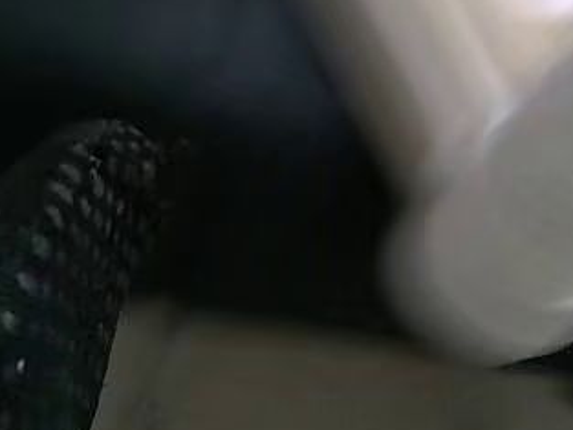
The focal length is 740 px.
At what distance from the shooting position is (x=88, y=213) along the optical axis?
80 mm

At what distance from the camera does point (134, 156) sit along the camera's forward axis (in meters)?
0.092

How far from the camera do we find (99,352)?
0.262 feet

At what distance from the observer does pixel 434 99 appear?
22.4cm

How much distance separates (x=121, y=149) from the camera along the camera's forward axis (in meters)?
0.090
